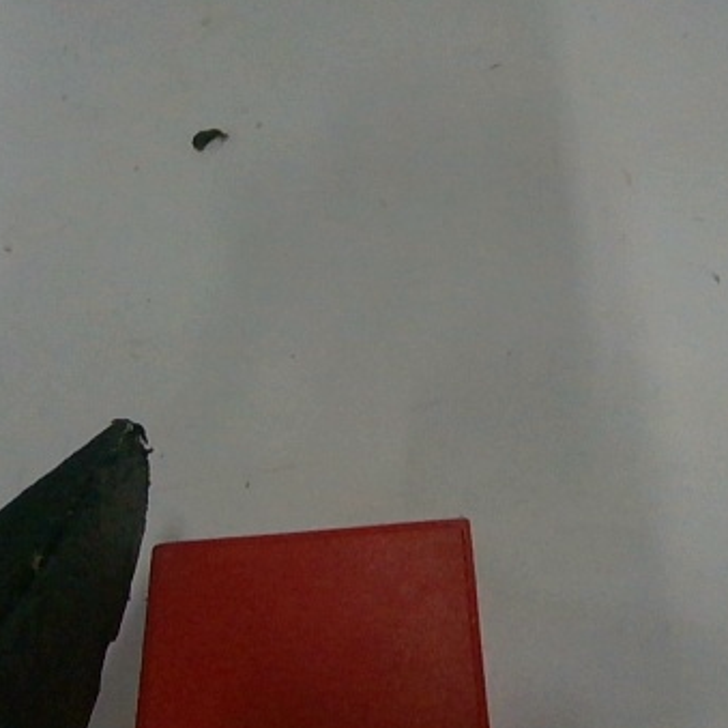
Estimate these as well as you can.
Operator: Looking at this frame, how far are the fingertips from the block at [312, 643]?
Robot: 3 cm
